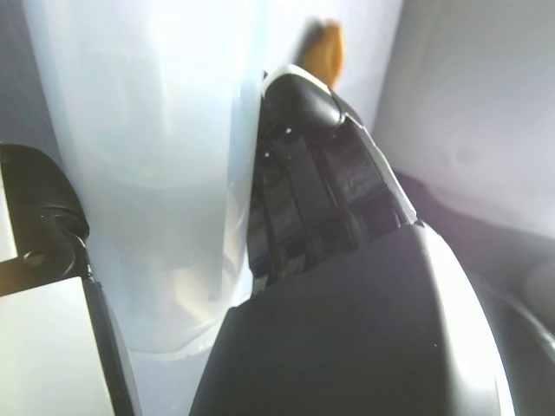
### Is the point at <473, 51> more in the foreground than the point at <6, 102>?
nope

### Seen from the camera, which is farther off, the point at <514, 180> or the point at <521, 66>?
The farther one is the point at <514, 180>.

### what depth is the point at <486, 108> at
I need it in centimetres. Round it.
Close to 43 centimeters.

